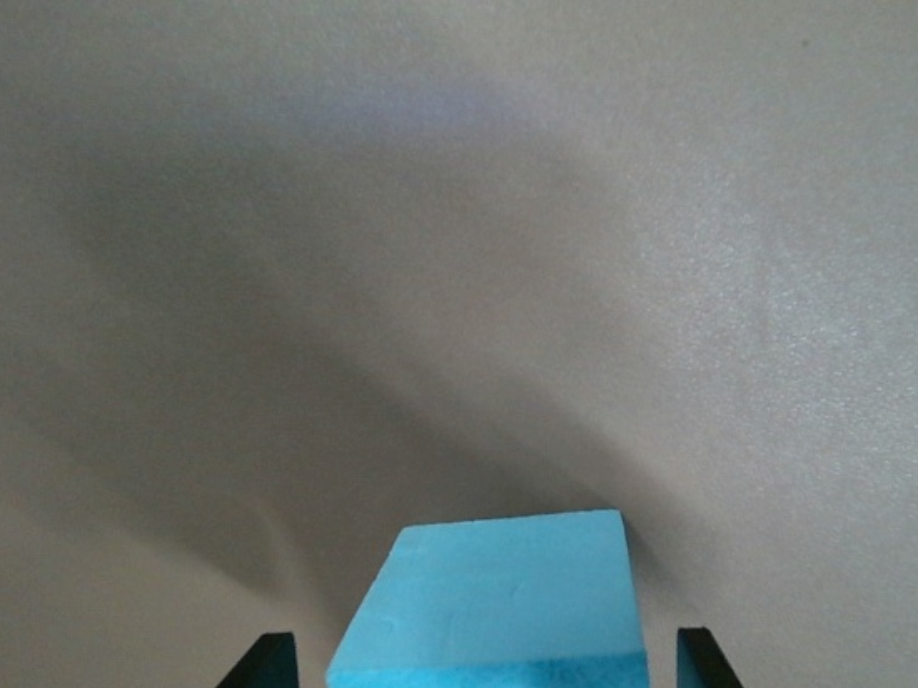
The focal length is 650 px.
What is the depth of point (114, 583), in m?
0.182
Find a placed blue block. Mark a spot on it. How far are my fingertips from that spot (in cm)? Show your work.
Where the fingertips would meet: at (488, 638), depth ≈ 16.4 cm
Placed blue block: at (488, 680), depth ≈ 11.4 cm
Forward = object depth − fingertip depth = 11.4 − 16.4 = -5.0 cm
Right of the fingertips ≈ 0.3 cm
Down from the fingertips ≈ -1.1 cm
Distance = √(forward² + right² + down²) = √((-5.0)² + 0.3² + (-1.1)²) = 5.1 cm
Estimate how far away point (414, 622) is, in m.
0.129
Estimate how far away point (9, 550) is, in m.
0.181
